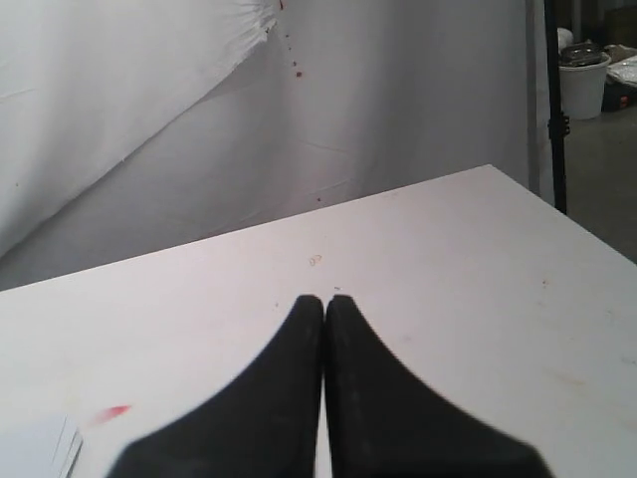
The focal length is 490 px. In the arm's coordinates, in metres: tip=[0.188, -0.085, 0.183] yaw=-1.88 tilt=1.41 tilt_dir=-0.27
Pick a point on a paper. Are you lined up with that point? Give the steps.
Paper: pixel (40, 445)
Where the gripper would land if it went straight down: below the picture
Offset right in the picture ≈ -0.269 m
Offset up in the picture ≈ 0.166 m
Picture right, in the arm's axes = (cos(yaw), sin(yaw)) = (cos(-1.88), sin(-1.88)) = (-0.304, -0.953)
Picture up, in the arm's axes = (-sin(yaw), cos(yaw)) = (0.953, -0.304)
Move = offset right × picture right + offset up × picture up = -0.269 × (-0.304, -0.953) + 0.166 × (0.953, -0.304) = (0.240, 0.206) m
New position = tip + move = (0.188, -0.085) + (0.240, 0.206) = (0.428, 0.121) m
Distance to move = √(0.240² + 0.206²) = 0.316 m
Lined up (within 0.02 m)? 0.316 ≥ 0.02, so no
